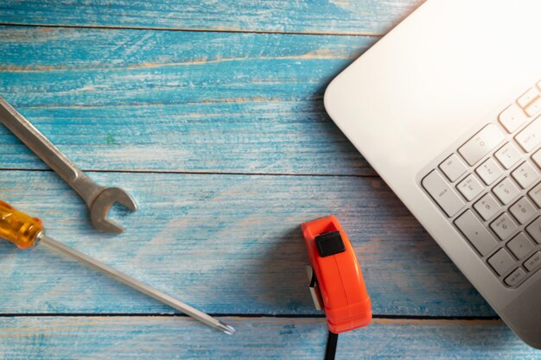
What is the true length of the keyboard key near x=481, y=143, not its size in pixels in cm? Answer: 3.1 centimetres.
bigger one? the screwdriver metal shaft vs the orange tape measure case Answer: The screwdriver metal shaft.
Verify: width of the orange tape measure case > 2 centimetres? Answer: Yes.
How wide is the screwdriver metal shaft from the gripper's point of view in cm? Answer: 0.7 centimetres.
